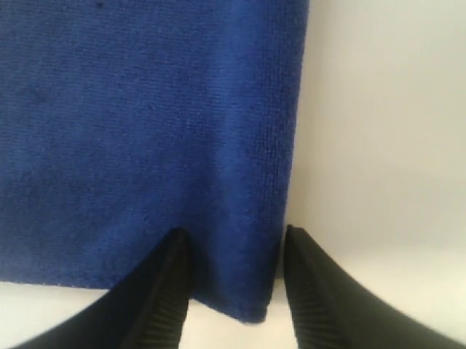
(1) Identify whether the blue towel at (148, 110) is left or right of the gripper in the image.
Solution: left
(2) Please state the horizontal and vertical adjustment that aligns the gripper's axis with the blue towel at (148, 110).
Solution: 29 millimeters to the left, 46 millimeters up
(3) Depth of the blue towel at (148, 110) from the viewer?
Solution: 116 millimeters
